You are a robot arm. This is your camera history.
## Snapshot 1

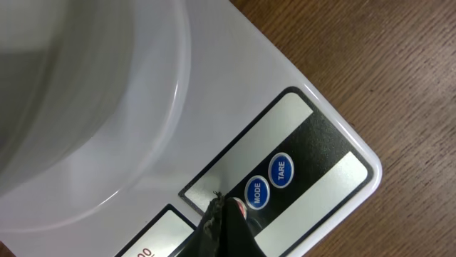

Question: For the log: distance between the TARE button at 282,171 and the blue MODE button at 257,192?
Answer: Approx. 1.4 centimeters.

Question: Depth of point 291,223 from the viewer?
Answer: Approx. 10.4 centimeters.

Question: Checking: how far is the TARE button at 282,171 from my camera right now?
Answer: Approx. 10.1 centimeters.

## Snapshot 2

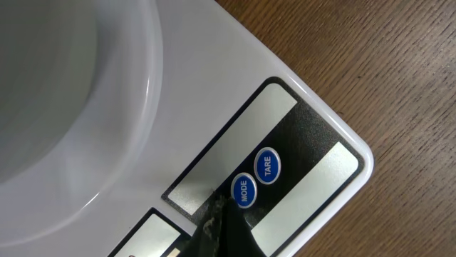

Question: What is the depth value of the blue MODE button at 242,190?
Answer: Approx. 9.8 centimeters.

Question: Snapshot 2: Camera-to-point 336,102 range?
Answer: Approx. 11.1 centimeters.

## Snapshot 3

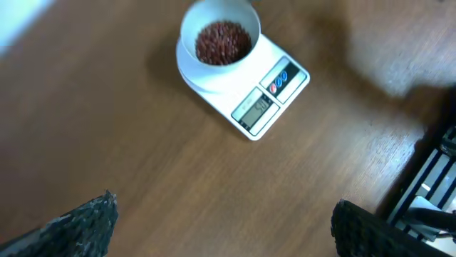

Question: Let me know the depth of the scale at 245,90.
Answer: Approx. 39.1 centimeters.

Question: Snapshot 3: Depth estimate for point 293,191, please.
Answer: Approx. 38.0 centimeters.

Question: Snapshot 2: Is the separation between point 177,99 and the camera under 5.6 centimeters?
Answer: No.

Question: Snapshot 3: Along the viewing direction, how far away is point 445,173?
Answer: Approx. 35.6 centimeters.

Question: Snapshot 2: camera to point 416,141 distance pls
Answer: Approx. 10.9 centimeters.

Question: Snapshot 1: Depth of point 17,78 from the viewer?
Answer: Approx. 8.6 centimeters.

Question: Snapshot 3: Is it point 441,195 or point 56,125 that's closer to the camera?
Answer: Point 441,195.

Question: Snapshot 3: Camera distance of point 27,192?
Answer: Approx. 40.4 centimeters.

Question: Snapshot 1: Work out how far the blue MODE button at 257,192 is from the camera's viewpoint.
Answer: Approx. 10.2 centimeters.

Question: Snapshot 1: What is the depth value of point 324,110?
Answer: Approx. 9.8 centimeters.

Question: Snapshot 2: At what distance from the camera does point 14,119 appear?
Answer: Approx. 8.0 centimeters.

